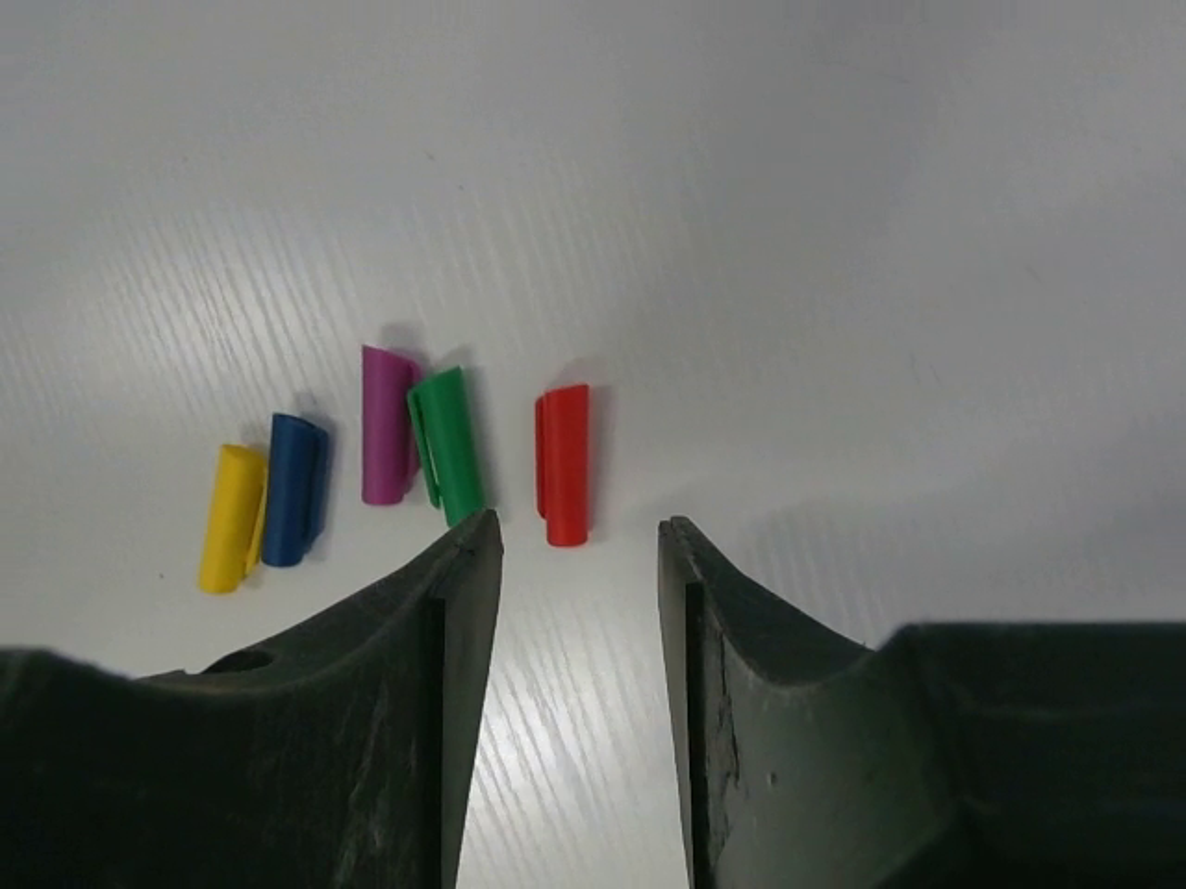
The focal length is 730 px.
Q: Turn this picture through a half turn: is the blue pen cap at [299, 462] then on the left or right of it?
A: right
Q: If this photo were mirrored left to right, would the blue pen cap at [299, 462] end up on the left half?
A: no
